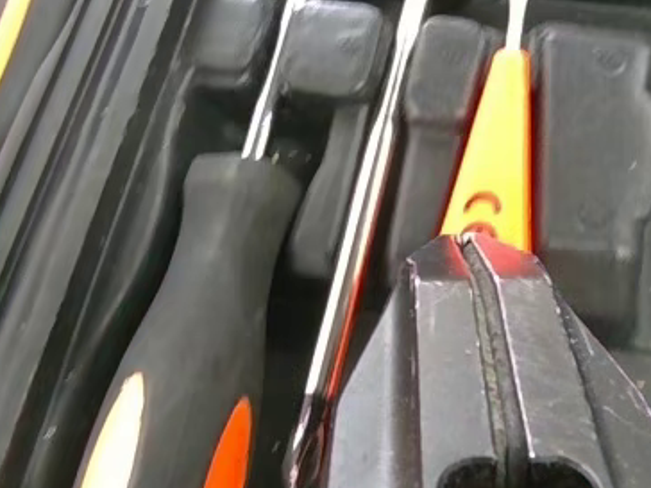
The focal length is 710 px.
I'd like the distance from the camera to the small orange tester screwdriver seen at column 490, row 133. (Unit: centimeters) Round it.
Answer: Maybe 11cm.
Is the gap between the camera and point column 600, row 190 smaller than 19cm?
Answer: Yes
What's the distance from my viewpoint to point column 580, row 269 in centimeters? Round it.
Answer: 10cm, roughly.
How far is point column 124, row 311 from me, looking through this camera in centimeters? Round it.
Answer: I'd estimate 11cm.
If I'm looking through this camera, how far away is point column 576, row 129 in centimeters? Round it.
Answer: It's roughly 11cm from the lens.
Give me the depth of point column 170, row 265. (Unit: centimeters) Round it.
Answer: Around 12cm.
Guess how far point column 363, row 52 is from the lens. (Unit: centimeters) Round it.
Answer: That's 12cm.
